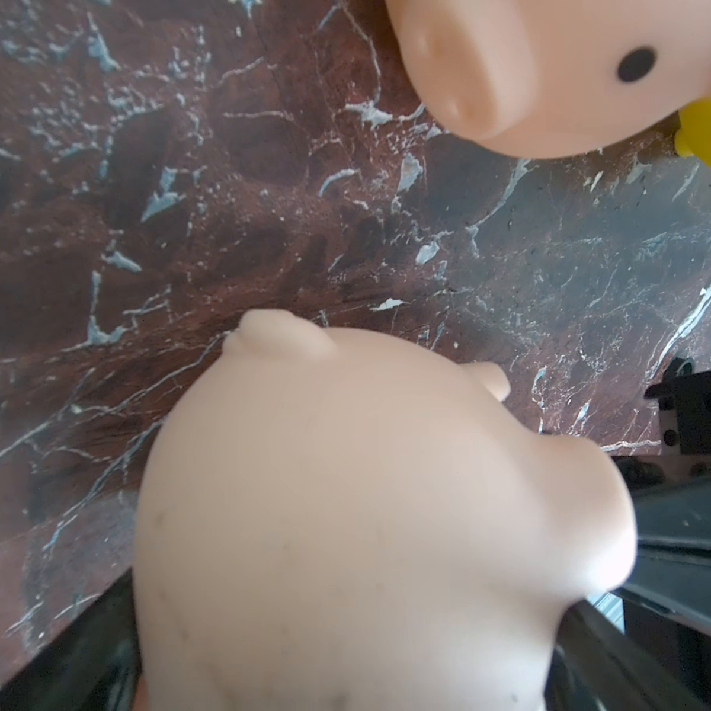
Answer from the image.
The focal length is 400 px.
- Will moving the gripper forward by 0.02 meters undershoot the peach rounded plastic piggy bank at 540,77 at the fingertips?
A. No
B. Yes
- B
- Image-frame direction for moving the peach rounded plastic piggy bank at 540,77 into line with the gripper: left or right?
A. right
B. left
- B
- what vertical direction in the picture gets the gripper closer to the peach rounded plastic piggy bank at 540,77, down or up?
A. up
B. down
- A
